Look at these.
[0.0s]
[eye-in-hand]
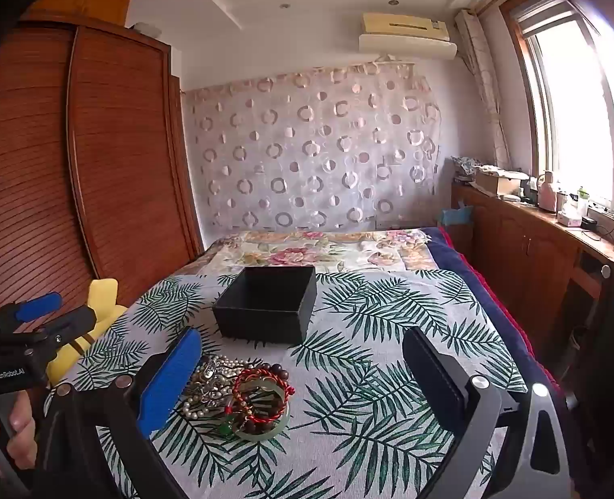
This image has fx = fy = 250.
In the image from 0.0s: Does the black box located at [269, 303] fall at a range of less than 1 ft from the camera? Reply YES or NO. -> NO
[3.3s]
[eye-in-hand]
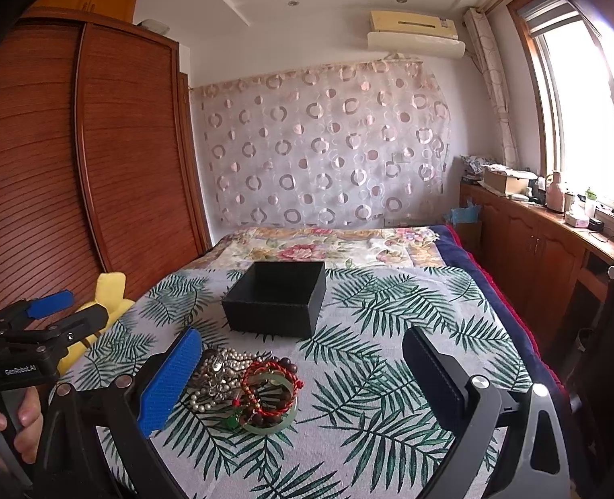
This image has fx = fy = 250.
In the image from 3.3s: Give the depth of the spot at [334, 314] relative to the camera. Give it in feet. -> 1.2 ft
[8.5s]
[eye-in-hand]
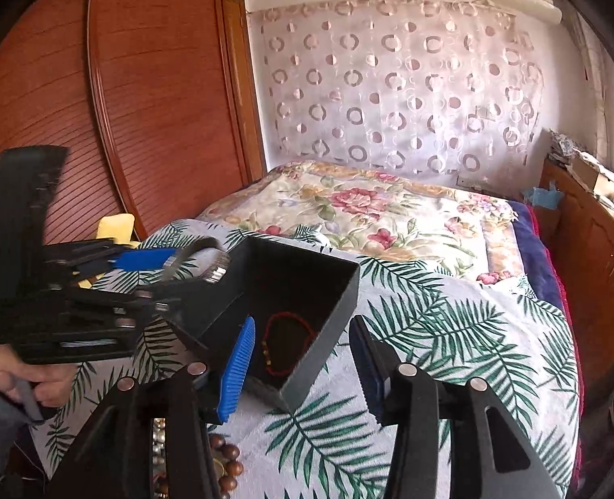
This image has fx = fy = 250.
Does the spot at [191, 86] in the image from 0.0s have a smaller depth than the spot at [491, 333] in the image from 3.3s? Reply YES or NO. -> NO
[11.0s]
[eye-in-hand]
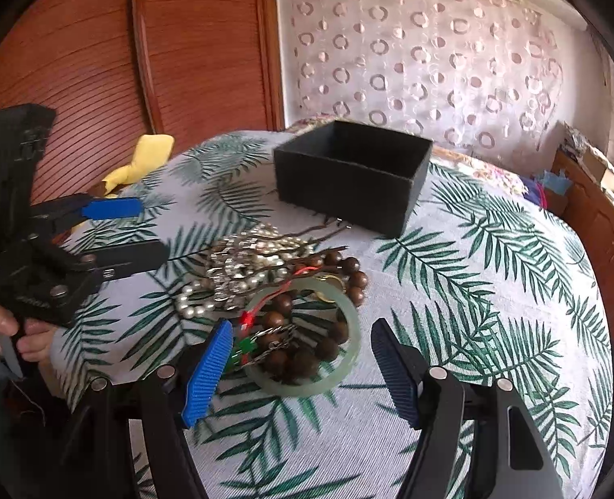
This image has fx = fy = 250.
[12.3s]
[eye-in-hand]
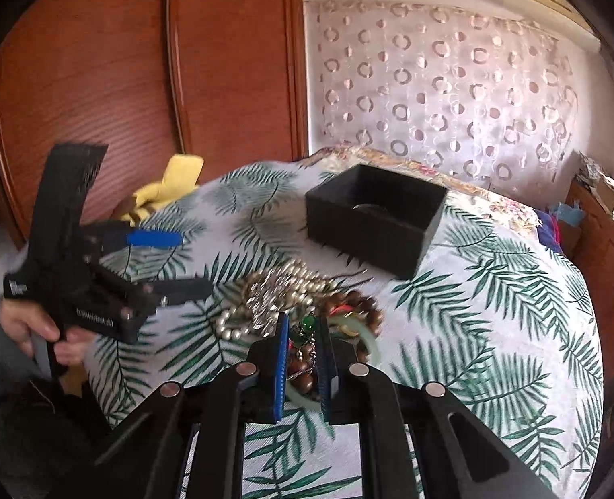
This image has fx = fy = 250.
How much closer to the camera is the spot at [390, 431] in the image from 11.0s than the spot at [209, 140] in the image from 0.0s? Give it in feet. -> 6.5 ft
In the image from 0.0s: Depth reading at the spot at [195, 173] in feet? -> 7.3 ft
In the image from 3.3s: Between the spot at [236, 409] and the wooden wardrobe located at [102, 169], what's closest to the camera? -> the spot at [236, 409]
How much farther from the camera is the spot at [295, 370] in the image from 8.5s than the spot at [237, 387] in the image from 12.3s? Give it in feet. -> 0.2 ft
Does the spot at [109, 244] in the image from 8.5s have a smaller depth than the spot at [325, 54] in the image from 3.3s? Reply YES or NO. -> YES
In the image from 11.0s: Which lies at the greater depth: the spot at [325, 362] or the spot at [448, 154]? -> the spot at [448, 154]
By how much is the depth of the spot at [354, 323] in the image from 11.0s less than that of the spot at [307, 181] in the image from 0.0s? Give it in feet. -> 6.6 ft
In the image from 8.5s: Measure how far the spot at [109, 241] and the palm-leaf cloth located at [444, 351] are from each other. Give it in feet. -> 1.0 ft
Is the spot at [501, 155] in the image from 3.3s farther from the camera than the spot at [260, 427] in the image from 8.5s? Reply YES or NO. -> YES
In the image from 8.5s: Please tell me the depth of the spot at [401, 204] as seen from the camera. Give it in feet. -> 3.3 ft
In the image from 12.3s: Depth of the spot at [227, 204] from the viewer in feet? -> 1.2 ft
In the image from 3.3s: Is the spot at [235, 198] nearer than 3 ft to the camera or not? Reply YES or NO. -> NO
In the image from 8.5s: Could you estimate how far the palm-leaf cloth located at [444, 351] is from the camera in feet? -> 0.6 ft
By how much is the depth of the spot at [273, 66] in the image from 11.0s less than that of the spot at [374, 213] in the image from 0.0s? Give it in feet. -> 3.6 ft
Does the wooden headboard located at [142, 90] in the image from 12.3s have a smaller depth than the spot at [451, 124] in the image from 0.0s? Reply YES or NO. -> YES
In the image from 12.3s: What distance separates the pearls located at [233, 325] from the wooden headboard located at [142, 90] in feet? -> 3.0 ft
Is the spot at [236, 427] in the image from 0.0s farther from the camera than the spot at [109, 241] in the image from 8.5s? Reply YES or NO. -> YES
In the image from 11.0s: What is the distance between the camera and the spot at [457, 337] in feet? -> 0.4 ft
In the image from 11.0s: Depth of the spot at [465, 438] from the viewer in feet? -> 0.3 ft
